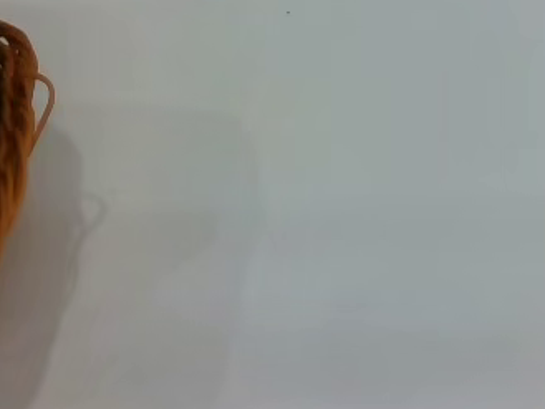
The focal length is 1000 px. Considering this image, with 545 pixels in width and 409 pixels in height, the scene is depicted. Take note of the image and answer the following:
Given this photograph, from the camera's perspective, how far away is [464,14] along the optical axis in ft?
2.075

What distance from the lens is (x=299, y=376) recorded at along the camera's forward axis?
1.657 ft

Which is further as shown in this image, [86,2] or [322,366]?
[86,2]

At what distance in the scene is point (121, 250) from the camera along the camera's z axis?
54.9 centimetres

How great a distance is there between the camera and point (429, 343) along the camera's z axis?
0.511m

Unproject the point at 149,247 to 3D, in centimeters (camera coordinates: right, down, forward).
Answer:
(-6.6, 2.3, 54.9)

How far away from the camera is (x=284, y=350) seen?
513 millimetres

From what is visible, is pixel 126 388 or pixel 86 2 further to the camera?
pixel 86 2

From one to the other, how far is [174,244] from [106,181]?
0.192 ft

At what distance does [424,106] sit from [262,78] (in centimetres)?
10.0

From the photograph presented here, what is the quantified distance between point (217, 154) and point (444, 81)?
145 mm

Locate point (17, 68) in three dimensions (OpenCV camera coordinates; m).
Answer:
(-0.126, -0.068, 0.508)

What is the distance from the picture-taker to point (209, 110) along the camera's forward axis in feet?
1.964

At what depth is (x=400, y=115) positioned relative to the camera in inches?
23.24

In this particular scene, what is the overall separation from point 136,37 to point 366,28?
0.474 feet

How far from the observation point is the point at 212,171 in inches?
22.62

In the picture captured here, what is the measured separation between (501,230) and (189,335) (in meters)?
0.176

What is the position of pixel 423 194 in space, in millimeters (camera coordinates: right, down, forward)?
(84, -5, 559)

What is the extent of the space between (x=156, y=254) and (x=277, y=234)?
66mm

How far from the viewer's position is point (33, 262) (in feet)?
1.796
